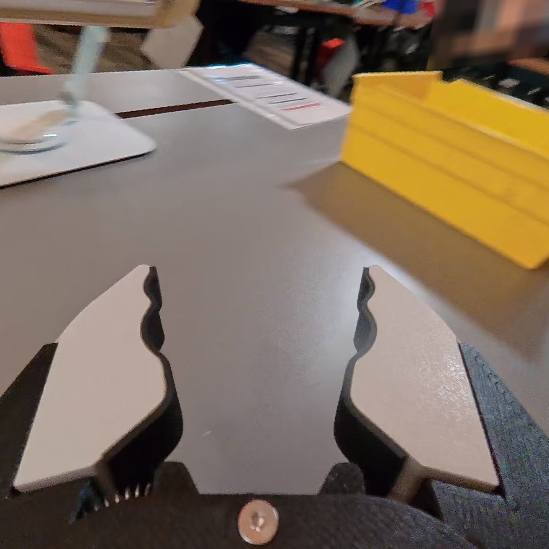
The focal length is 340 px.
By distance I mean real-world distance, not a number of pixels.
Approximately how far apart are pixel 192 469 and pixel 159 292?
0.098m

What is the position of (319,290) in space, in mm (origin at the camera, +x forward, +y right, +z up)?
(276, 35, -14)

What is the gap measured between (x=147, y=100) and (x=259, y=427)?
0.509 m

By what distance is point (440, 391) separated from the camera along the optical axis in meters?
0.075

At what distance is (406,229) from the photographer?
14.96 inches

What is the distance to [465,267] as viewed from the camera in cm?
34.5

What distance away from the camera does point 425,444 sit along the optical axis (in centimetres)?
6.3

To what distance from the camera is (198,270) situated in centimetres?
26.5

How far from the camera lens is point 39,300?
21.4cm

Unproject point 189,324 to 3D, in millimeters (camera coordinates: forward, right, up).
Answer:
(225, -58, -35)

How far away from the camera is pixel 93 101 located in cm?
46.9

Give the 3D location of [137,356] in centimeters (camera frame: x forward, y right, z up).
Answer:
(8.2, -3.5, -2.1)

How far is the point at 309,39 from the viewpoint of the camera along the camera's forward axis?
10.752 feet

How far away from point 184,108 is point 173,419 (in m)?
0.536

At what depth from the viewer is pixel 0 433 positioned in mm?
63
